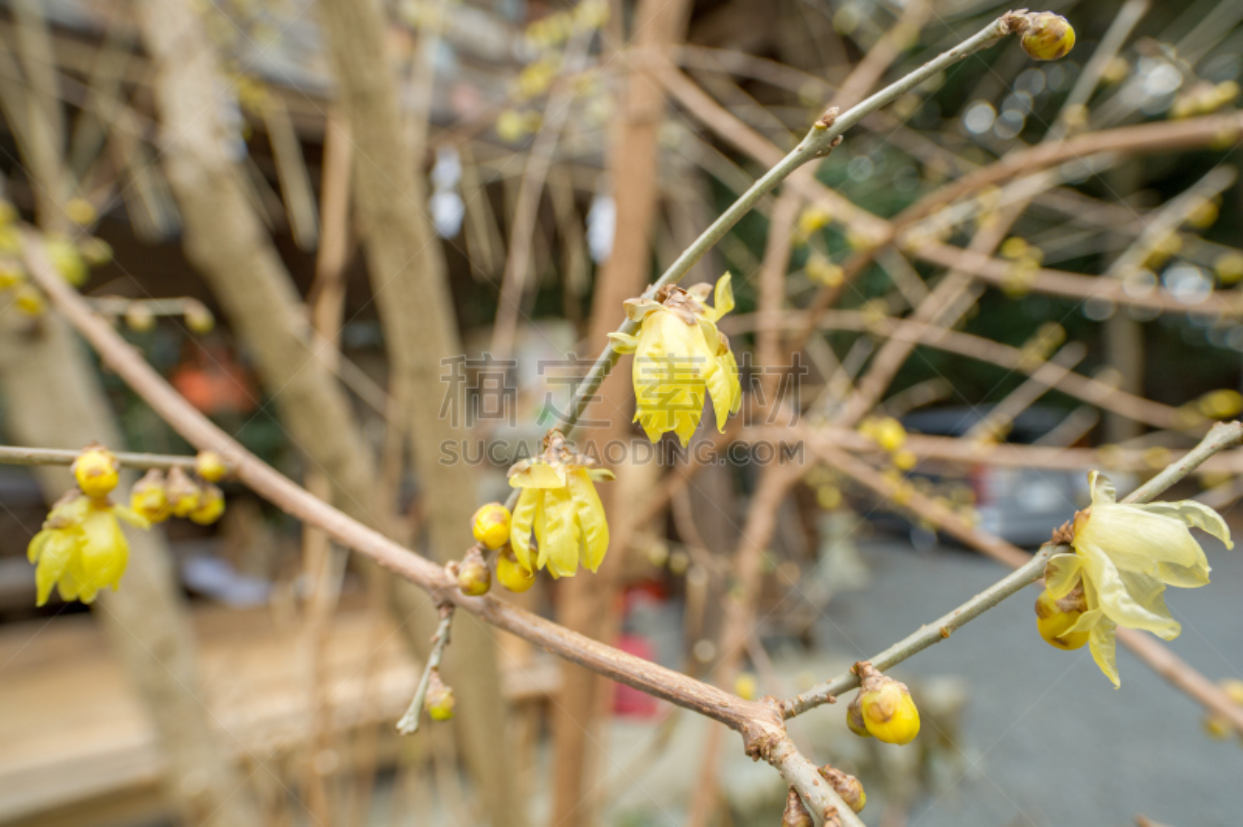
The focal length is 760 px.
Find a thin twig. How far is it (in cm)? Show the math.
Position in the image: (428, 672)
Opposite edges: (406, 734), (451, 607)
Apparent span = √((451 − 406)² + (734 − 607)²) = 135 px
Physical span ≈ 2.3 cm
Depth = focal length × physical span ÷ apparent span = 760 × 2.3 ÷ 135 = 12.9 cm
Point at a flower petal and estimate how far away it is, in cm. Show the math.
Position in the image: (1142, 540)
Opposite edges: (1086, 523), (1208, 561)
Apparent span = √((1208 − 1086)² + (561 − 523)²) = 128 px
Physical span ≈ 2.0 cm
Depth = focal length × physical span ÷ apparent span = 760 × 2.0 ÷ 128 = 11.9 cm
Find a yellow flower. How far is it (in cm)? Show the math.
Position in the image: (1130, 566)
Opposite edges: (1066, 636), (1186, 501)
Apparent span = √((1186 − 1066)² + (636 − 501)²) = 181 px
Physical span ≈ 2.8 cm
Depth = focal length × physical span ÷ apparent span = 760 × 2.8 ÷ 181 = 11.8 cm
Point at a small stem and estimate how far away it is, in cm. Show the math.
Position in the image: (766, 184)
Opposite edges: (515, 496), (1004, 16)
Apparent span = √((1004 − 515)² + (496 − 16)²) = 685 px
Physical span ≈ 10.2 cm
Depth = focal length × physical span ÷ apparent span = 760 × 10.2 ÷ 685 = 11.3 cm
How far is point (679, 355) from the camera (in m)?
0.118
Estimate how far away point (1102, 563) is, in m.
0.116
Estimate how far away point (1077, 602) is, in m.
0.122
